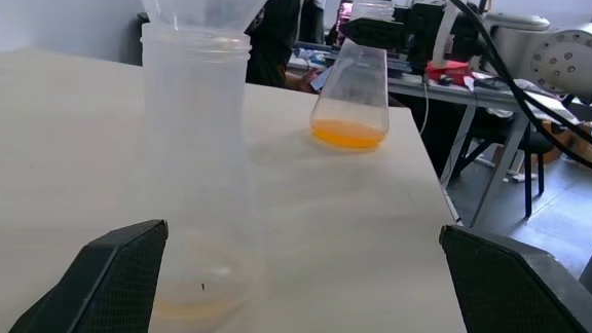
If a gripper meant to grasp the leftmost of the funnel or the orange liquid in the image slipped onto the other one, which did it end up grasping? the orange liquid
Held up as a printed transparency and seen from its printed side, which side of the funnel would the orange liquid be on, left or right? right
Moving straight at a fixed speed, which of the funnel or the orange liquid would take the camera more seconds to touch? the orange liquid
